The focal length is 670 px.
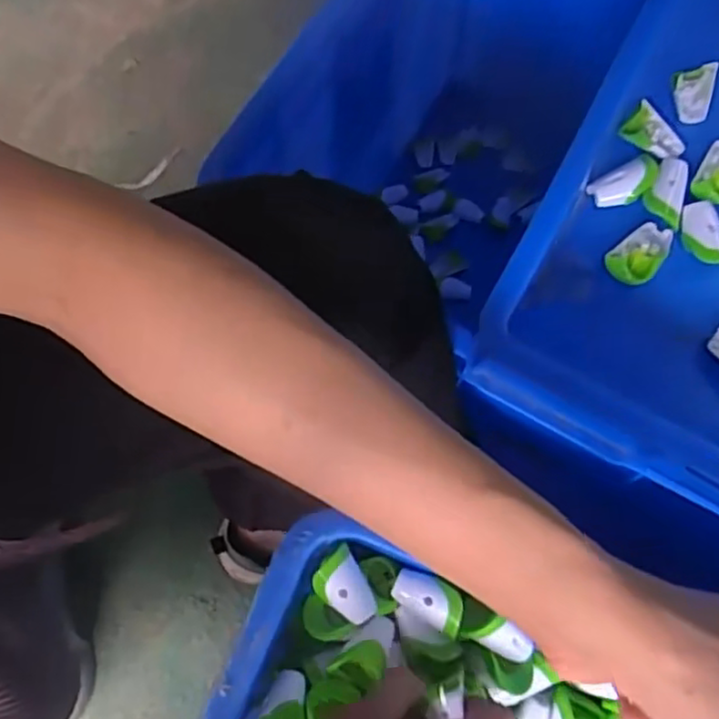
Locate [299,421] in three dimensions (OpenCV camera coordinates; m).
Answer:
(-0.022, 0.023, 0.246)

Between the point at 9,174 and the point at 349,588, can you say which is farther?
the point at 349,588

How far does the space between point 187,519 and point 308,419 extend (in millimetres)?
543

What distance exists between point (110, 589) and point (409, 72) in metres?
0.66

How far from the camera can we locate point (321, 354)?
249 millimetres

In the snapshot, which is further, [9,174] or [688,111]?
[688,111]

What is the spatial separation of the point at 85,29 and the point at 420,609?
3.161 feet

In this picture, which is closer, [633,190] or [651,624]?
[651,624]

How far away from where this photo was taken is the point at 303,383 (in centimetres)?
24.5

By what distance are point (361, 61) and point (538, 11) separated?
0.28m

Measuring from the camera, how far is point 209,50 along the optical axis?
0.97 metres

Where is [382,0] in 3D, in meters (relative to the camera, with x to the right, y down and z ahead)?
(0.021, -0.325, 0.608)

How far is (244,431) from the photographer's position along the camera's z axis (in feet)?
0.85

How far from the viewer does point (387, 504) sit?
25.4 centimetres

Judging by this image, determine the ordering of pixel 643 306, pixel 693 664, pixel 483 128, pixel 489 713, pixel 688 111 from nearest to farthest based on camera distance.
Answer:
pixel 693 664 < pixel 489 713 < pixel 643 306 < pixel 688 111 < pixel 483 128

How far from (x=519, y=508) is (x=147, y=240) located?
0.16m

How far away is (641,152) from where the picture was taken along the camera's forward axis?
18.27 inches

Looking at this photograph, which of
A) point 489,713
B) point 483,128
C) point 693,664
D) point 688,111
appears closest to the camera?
point 693,664

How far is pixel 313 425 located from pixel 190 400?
0.166 feet

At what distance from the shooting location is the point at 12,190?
0.23 meters

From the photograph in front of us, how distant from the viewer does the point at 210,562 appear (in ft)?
2.40

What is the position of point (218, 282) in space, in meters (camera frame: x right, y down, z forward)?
(-0.052, -0.028, 0.247)

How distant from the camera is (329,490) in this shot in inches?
10.36
